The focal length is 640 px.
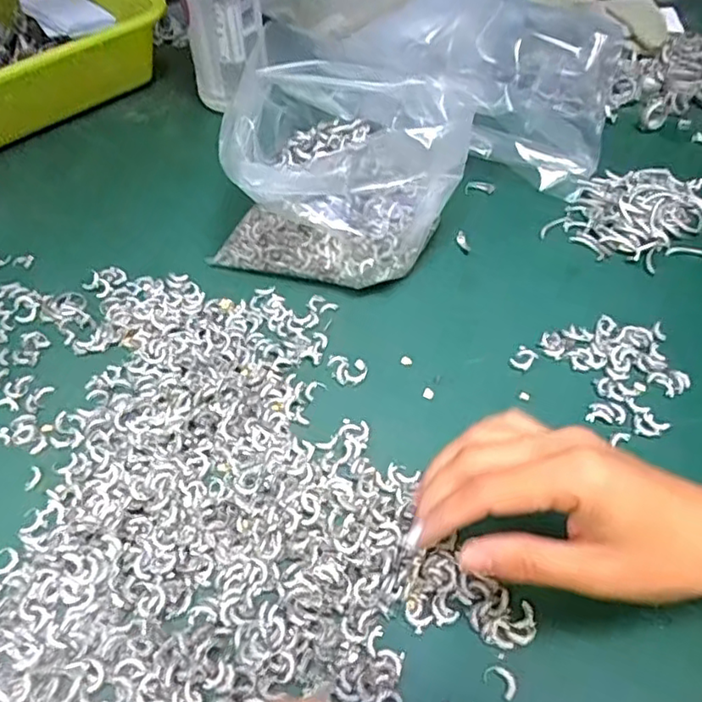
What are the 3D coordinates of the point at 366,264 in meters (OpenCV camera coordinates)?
(0.011, -0.058, 0.429)

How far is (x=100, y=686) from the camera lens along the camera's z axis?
28.7 centimetres

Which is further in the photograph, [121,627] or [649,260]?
[649,260]

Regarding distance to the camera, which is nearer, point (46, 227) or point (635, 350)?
point (635, 350)

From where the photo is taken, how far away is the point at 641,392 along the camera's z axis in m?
0.38

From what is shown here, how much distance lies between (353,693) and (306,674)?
23mm

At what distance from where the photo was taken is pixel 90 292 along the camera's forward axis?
1.458 ft

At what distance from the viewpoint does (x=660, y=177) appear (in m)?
0.50

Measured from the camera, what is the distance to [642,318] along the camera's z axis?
41.7 cm

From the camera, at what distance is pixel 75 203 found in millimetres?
514

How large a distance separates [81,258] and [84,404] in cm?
13.4

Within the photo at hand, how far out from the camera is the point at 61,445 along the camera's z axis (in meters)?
0.37

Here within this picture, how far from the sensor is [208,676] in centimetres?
28.8

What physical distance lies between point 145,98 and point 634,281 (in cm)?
46.2

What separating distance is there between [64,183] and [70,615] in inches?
14.30

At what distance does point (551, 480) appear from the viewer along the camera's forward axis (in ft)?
0.82

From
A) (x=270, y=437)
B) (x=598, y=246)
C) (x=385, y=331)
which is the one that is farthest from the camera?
(x=598, y=246)

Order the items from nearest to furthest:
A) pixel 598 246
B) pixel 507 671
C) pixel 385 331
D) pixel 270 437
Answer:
pixel 507 671 < pixel 270 437 < pixel 385 331 < pixel 598 246

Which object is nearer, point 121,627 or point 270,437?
point 121,627

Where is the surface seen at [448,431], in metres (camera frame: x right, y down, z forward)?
(0.056, 0.046, 0.370)

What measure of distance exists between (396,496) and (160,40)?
57.7 centimetres

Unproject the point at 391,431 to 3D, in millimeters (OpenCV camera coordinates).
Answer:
(23, 47, 371)

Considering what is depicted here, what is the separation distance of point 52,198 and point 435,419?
1.185 ft
